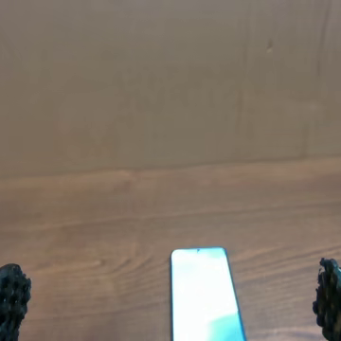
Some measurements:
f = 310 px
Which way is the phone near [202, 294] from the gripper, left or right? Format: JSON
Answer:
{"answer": "right"}
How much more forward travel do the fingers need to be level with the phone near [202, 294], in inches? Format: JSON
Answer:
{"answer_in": 7.5}
